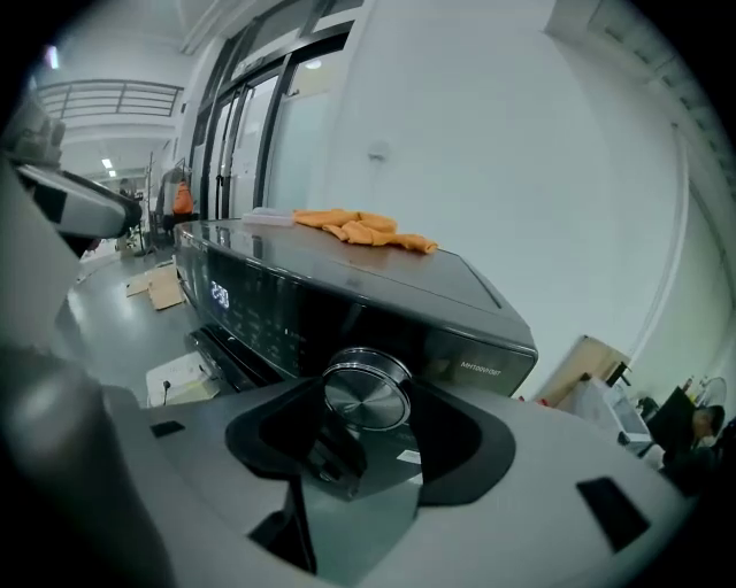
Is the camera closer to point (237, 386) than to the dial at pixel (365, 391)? no
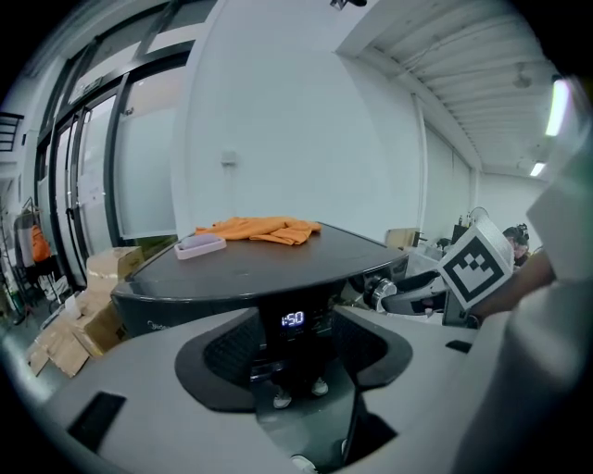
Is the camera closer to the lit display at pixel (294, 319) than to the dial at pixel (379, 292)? yes
